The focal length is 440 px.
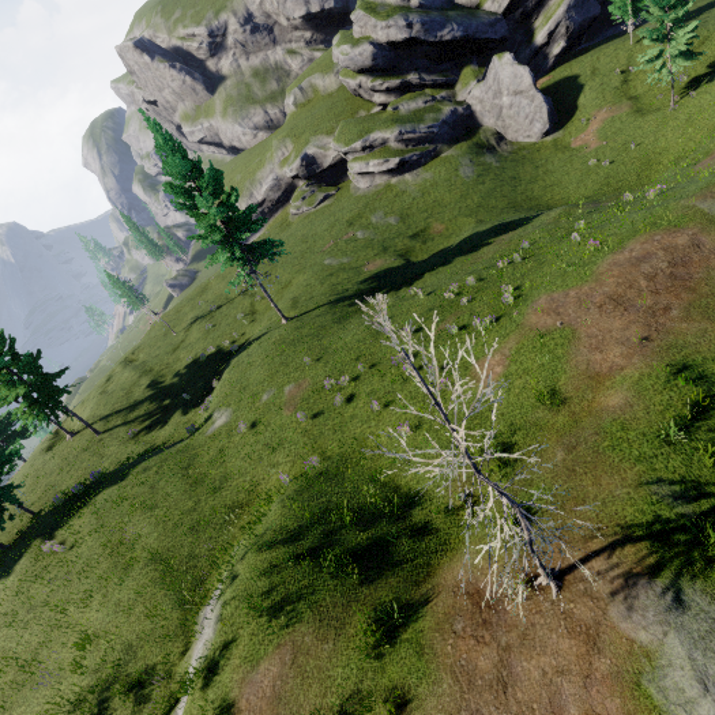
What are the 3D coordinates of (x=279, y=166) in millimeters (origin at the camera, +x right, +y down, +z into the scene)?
(-9898, -24768, 56140)

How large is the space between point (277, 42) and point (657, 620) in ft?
261

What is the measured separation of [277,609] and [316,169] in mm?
51019

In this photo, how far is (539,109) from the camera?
4210 centimetres

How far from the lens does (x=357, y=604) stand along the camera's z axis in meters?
12.6

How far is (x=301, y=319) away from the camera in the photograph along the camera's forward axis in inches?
1269

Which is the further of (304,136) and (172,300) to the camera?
(172,300)

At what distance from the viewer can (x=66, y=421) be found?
44.6 m

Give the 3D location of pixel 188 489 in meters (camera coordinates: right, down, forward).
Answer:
(-8.28, 6.49, 22.62)

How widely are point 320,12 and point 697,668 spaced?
76803 millimetres

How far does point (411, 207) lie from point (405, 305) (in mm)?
19435

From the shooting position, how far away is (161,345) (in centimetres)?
4434

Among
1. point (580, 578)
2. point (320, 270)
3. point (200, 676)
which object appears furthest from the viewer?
point (320, 270)

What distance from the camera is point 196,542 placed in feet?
64.9

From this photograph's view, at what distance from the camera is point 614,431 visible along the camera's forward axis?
1245cm

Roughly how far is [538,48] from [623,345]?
156 feet

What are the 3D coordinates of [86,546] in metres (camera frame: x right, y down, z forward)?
(-13.11, 9.16, 22.74)

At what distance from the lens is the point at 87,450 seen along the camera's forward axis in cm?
3533

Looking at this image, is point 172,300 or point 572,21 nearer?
point 572,21

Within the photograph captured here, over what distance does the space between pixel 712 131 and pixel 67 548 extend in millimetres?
47292

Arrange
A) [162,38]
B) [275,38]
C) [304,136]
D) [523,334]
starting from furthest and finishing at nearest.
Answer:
[162,38]
[275,38]
[304,136]
[523,334]

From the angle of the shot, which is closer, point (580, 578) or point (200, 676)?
point (580, 578)

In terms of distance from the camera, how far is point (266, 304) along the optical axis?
4017cm
